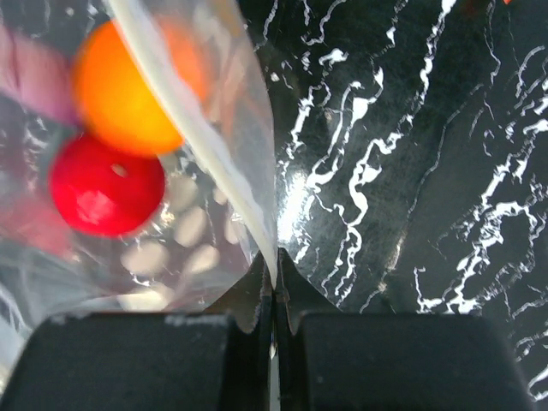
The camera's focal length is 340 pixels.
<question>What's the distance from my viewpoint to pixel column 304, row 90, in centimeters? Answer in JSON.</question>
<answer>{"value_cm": 29.7}</answer>
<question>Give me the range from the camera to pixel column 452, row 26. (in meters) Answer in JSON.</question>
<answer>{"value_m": 0.270}</answer>
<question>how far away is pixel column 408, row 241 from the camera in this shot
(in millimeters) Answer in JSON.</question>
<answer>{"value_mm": 337}</answer>
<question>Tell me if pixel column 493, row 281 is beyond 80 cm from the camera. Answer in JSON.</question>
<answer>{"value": false}</answer>
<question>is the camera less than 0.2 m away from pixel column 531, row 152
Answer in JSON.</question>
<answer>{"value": false}</answer>
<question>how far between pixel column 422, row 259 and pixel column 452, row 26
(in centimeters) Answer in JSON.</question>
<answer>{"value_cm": 21.3}</answer>
